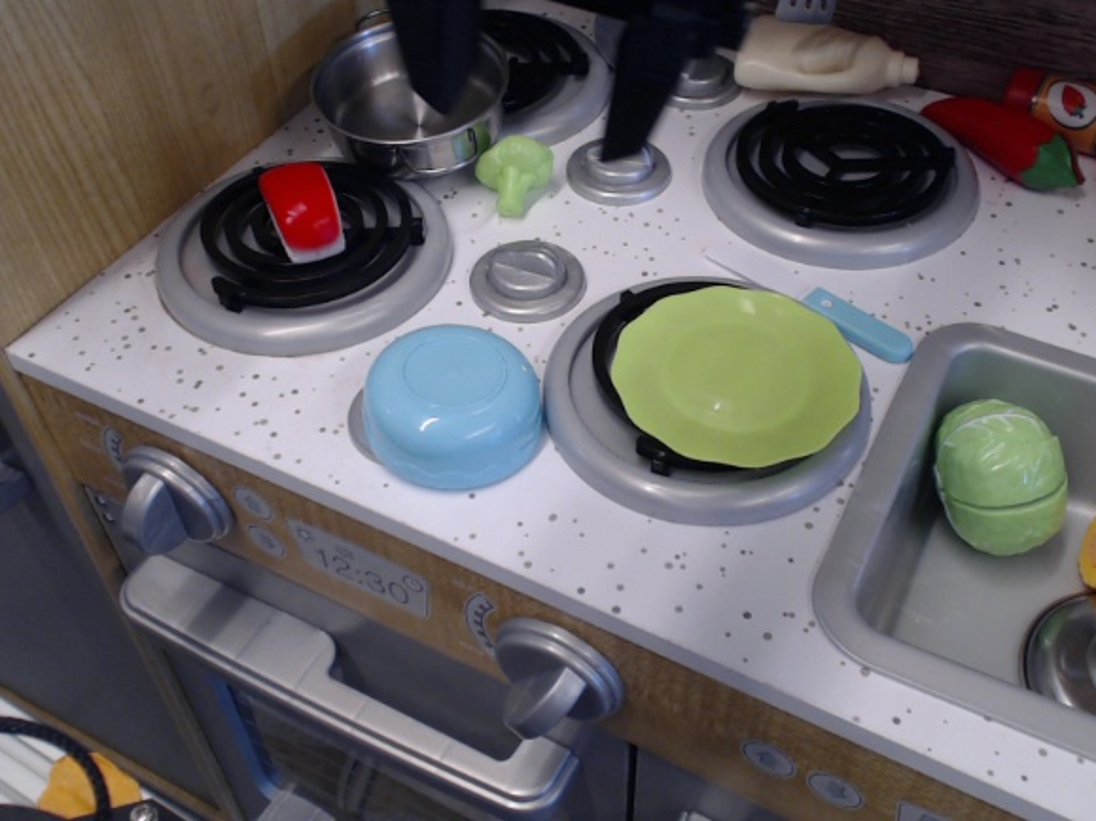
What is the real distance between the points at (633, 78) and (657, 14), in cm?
1.9
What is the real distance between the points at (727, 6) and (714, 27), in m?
0.006
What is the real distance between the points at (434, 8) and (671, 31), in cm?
6.2
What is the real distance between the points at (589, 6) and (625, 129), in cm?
3.2
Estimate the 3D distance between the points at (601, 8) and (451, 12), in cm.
4.5
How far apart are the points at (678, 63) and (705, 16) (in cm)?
1.2
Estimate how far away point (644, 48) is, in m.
0.27
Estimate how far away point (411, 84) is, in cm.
30.5
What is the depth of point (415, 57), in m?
0.30
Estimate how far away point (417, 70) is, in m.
0.30
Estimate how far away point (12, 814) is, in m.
0.26
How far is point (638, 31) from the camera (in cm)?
27.1
